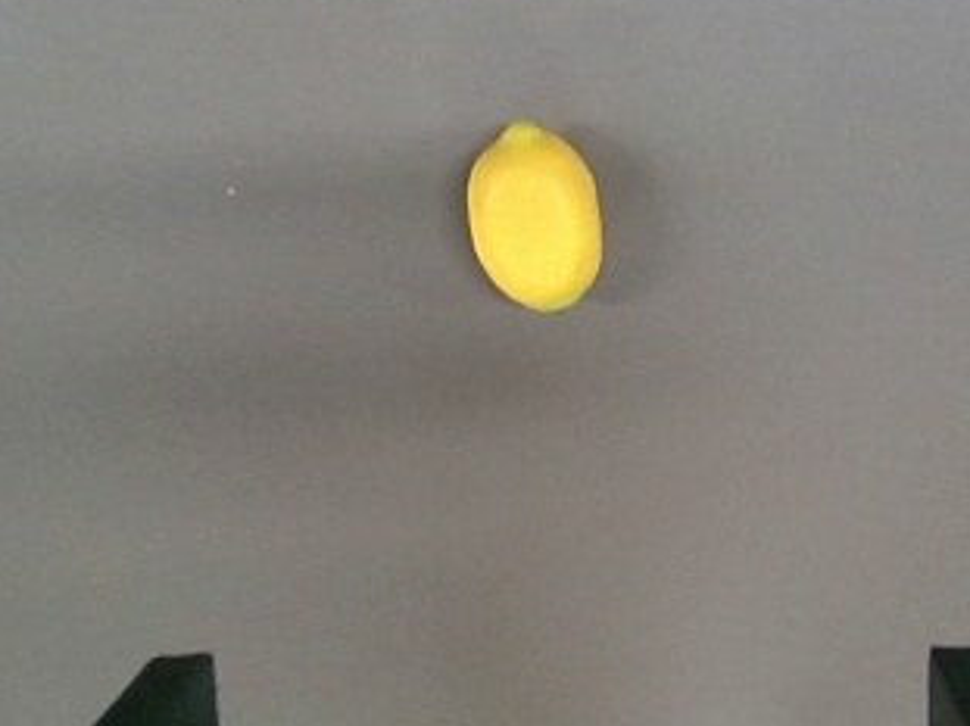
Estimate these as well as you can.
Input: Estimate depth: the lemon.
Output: 551 mm.
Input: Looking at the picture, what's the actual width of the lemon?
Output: 62 mm.
